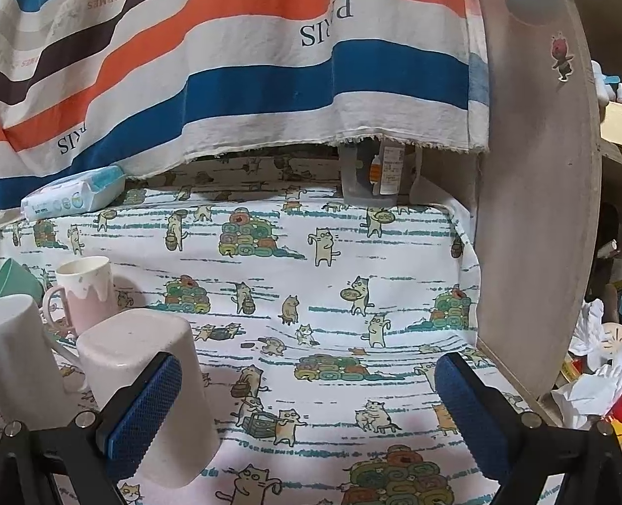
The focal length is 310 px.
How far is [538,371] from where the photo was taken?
222 mm

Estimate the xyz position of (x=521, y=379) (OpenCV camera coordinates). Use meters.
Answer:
(0.223, 0.130, 0.244)

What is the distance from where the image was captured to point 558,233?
0.213 metres

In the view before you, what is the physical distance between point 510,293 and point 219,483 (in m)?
0.336

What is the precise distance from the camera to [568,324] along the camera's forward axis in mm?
193

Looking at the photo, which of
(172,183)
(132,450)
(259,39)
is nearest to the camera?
(132,450)

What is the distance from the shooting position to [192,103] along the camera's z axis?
0.328 m

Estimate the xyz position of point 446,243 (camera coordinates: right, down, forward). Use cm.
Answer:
(18.4, -1.4, 38.9)

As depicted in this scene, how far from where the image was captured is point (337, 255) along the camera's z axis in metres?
0.394

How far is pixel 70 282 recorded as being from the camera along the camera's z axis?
0.930 feet

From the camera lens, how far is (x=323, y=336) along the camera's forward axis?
39.8 cm

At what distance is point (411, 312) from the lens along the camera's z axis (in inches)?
15.90

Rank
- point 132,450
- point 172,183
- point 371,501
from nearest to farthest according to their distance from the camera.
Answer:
point 132,450
point 371,501
point 172,183

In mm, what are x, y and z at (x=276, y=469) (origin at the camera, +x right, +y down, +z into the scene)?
(-24, 151, 174)

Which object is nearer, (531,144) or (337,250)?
(531,144)

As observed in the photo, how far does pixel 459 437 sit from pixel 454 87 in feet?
1.179

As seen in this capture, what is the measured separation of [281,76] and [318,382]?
0.366 metres

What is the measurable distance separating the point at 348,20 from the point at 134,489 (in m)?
0.466

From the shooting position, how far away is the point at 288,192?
0.463 m

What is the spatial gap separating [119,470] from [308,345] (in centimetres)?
32.6

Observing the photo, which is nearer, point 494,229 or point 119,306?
point 494,229

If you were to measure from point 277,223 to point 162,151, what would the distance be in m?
0.223
